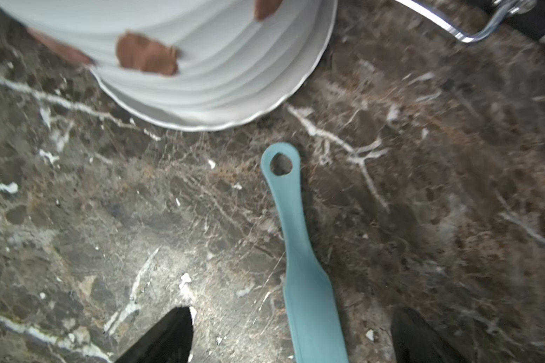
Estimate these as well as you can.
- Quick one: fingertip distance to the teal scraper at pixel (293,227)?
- About 3.6 in straight-line.
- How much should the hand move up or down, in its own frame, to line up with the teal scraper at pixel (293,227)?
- Shift 1.0 in down.
